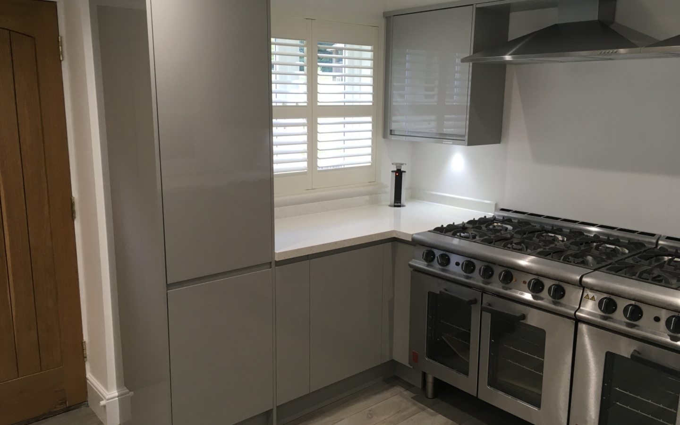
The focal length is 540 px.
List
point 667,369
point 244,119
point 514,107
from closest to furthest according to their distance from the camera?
point 667,369 → point 244,119 → point 514,107

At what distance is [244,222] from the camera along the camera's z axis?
8.31ft

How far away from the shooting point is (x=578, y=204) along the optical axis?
3.11 metres

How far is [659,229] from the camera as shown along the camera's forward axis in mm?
2795

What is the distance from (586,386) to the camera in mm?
2359

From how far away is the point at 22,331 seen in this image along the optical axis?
2.89 metres

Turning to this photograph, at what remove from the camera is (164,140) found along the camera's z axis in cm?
223

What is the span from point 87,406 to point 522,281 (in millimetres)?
2528

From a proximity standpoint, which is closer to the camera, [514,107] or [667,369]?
[667,369]

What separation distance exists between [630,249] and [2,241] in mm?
3154

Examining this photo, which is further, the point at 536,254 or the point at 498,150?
the point at 498,150

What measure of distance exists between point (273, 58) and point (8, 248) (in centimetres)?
174

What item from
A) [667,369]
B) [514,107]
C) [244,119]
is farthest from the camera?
[514,107]

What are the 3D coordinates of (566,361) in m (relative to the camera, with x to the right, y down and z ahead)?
(1.01, 0.67, 2.41)

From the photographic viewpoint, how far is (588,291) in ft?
7.62

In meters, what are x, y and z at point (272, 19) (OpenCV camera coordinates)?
(-0.39, -1.11, 3.12)

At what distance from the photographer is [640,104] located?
2.78 metres

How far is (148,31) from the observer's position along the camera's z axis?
6.97 feet

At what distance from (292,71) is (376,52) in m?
0.70

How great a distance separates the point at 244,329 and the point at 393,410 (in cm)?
107

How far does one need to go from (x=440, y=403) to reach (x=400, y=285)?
0.72 meters

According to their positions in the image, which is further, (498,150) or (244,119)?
(498,150)

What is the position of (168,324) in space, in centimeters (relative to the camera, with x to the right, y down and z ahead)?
(-75, 49, 237)
